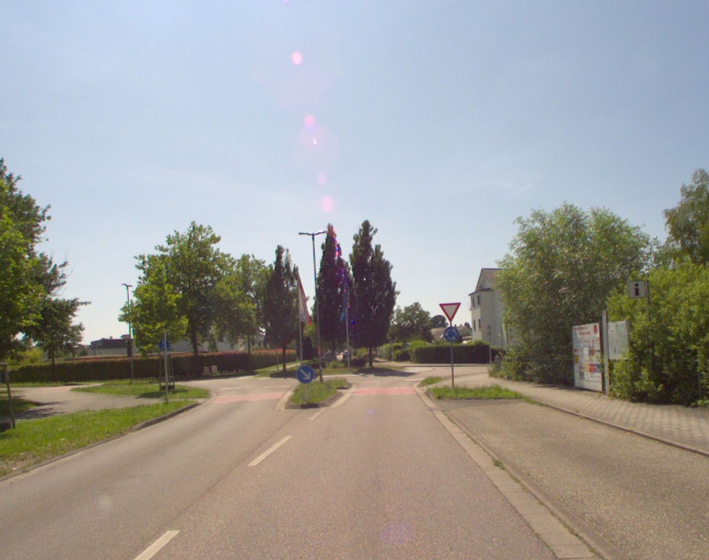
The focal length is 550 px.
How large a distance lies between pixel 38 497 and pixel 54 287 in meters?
23.3

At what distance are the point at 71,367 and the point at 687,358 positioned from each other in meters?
61.6

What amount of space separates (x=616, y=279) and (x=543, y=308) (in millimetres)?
2778

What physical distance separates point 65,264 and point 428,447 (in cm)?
2775

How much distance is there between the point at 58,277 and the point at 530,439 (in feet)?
84.2

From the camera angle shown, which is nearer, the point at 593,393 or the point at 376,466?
the point at 376,466

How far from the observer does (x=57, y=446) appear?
11128 millimetres

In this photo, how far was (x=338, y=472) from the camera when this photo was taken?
7086 mm

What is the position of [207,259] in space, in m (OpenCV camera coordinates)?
(-14.66, -1.82, 56.23)

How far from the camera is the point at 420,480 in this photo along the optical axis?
645 centimetres

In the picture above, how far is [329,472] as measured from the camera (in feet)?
23.4

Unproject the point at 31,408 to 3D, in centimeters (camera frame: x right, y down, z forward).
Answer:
(-1550, 611, 2598)

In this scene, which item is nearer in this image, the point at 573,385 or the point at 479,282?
the point at 573,385

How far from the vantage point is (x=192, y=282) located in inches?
2146

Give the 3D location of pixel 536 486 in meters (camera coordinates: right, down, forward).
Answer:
(2.05, 2.29, 5.96)

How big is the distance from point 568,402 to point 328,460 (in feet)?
28.0

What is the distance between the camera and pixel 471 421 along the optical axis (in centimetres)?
1222

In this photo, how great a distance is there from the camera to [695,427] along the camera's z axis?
347 inches

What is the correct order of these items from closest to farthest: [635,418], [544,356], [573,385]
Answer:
1. [635,418]
2. [573,385]
3. [544,356]

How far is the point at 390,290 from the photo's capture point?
43.1m

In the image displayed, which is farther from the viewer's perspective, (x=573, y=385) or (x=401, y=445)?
(x=573, y=385)

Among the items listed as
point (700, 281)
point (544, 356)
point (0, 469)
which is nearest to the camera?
point (0, 469)

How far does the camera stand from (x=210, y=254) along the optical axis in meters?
54.8
